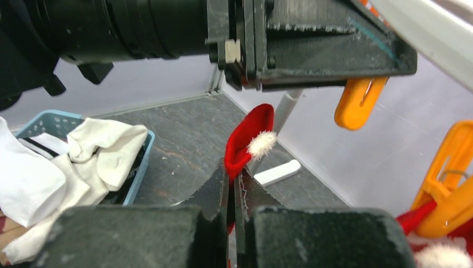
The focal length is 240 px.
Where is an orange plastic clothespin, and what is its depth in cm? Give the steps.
Pixel: (452, 196)
Endpoints: (442, 143), (442, 237)
Apparent size = 237 - 143 = 94 px
Physical size: about 4.6 cm
Distance from the camera = focal length * physical size / apparent size = 240 * 4.6 / 94 = 11.7 cm
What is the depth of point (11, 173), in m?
0.289
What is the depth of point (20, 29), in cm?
12.6
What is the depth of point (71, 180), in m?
0.314
